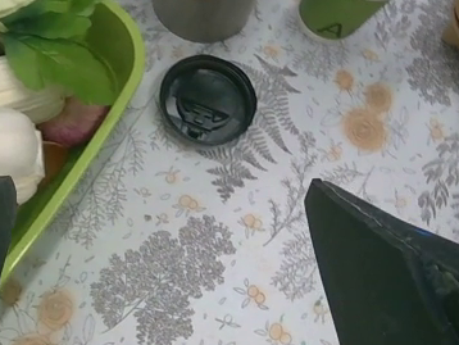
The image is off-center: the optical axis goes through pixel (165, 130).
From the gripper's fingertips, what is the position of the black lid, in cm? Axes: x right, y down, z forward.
(4.2, -4.4, 33.2)
